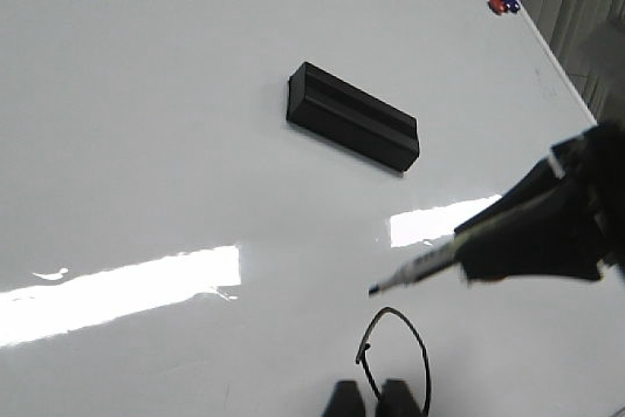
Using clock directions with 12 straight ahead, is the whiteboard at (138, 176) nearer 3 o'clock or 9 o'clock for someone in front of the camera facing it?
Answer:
3 o'clock
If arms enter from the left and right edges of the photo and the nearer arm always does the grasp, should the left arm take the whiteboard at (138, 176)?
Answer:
yes
